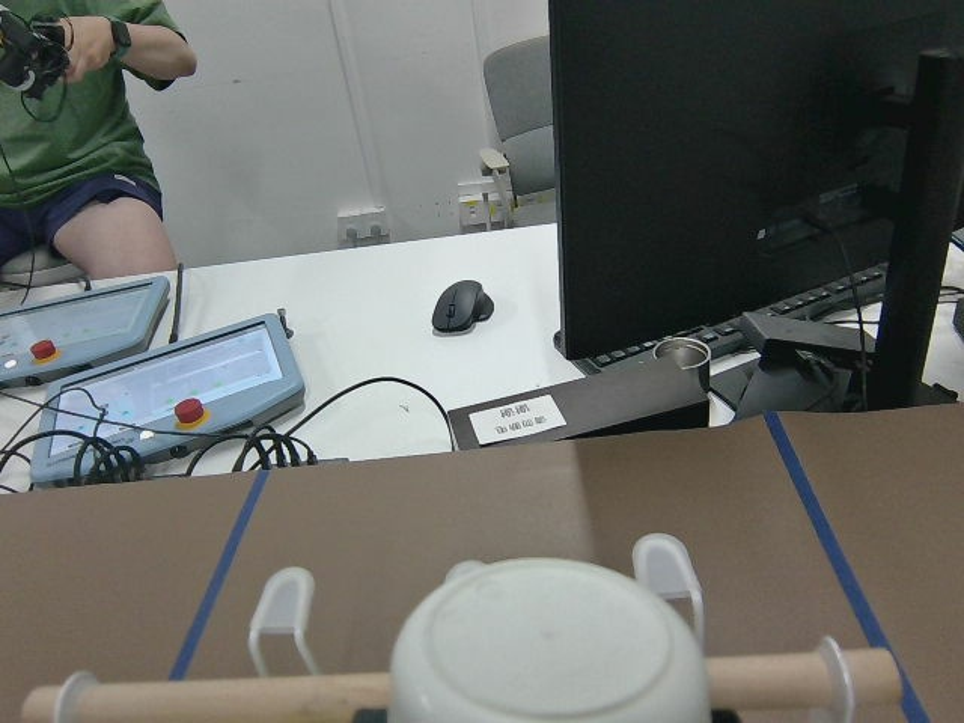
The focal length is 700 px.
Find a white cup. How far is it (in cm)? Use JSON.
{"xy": [517, 640], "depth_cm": 15.0}
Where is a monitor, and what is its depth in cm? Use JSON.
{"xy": [720, 127], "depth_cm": 50.2}
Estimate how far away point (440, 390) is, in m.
0.809
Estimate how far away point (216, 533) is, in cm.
50.9
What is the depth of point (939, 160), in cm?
49.3
